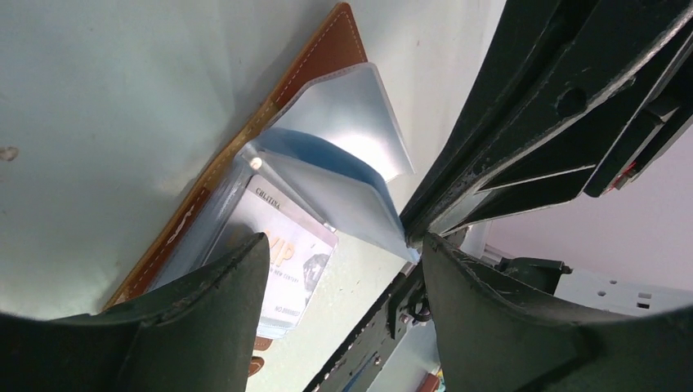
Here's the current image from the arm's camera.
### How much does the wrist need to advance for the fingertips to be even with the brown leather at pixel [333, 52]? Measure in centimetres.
I'd say 7.0 cm.

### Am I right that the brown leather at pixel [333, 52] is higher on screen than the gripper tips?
Yes.

